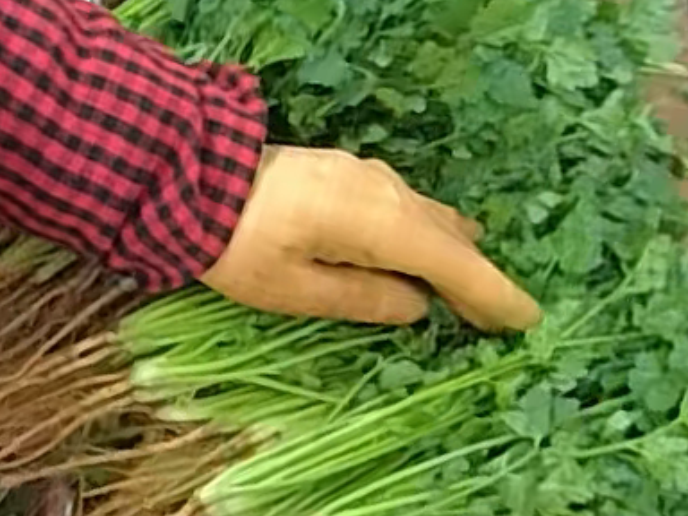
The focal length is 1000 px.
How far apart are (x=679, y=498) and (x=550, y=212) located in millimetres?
134

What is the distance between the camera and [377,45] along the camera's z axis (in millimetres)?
427

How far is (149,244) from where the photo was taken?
0.402m

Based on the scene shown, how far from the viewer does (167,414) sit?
1.451 ft

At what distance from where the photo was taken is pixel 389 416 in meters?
0.428

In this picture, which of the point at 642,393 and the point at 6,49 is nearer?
the point at 6,49

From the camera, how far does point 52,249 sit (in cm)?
44.4

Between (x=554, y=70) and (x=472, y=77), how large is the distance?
6.3 centimetres

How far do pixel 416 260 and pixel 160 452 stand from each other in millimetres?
140

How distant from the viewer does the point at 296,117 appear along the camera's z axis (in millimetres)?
447

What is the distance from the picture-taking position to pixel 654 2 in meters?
0.549

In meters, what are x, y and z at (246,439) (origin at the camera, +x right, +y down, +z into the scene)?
(-0.044, 0.081, 0.442)

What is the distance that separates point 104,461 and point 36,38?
185 millimetres

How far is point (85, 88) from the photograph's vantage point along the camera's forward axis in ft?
1.236

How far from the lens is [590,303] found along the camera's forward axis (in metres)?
0.458

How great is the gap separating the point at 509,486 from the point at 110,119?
216 millimetres

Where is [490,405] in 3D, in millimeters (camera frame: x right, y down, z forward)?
(59, 62, 428)

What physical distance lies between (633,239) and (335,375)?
0.502ft

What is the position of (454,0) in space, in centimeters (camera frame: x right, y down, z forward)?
(4.4, -10.6, 42.6)

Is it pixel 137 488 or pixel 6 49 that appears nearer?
pixel 6 49
